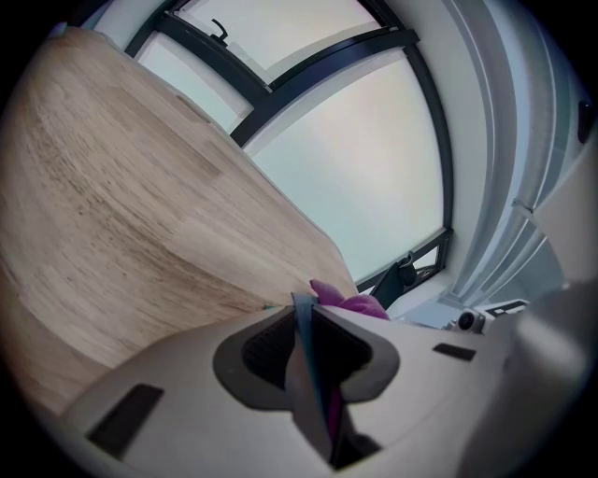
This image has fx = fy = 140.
Operator: Compare the depth of the spot at [268, 172] and the spot at [218, 194]; which is closer to the camera? Use a full sentence.
Robot: Depth-wise, of the spot at [268, 172] and the spot at [218, 194], the nearer is the spot at [218, 194].
Operator: Compare the depth of the cloth seen at [353, 304] and the spot at [258, 114]; which is closer to the camera? Use a full sentence.
Robot: Depth-wise, of the cloth seen at [353, 304] and the spot at [258, 114], the nearer is the cloth seen at [353, 304].
Operator: Compare the depth of the spot at [240, 237] and the spot at [355, 173]; which is closer to the camera? Use a full sentence.
Robot: Depth-wise, of the spot at [240, 237] and the spot at [355, 173], the nearer is the spot at [240, 237].
